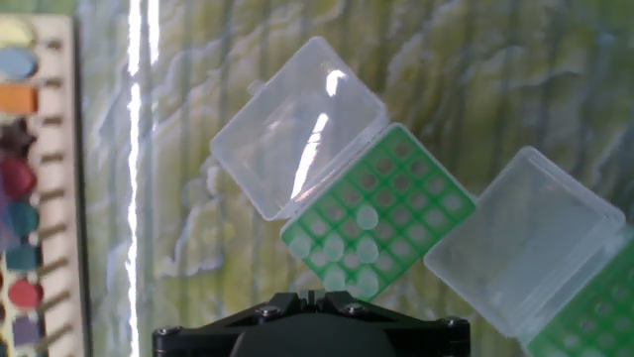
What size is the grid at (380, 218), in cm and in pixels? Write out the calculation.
Physical span ≈ 11.9 cm
Opposite edges: (319, 277), (437, 164)
Apparent span = √((437 - 319)² + (277 - 164)²) = 163 px
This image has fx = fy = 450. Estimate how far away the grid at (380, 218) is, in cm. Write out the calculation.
Depth = focal length × physical span / apparent span = 450 × 11.9 / 163 = 32.9 cm
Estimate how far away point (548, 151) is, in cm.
43.9
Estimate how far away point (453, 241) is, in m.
0.46
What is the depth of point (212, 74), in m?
0.46
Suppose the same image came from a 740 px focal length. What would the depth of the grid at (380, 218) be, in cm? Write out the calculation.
Depth = focal length × physical span / apparent span = 740 × 11.9 / 163 = 54.0 cm
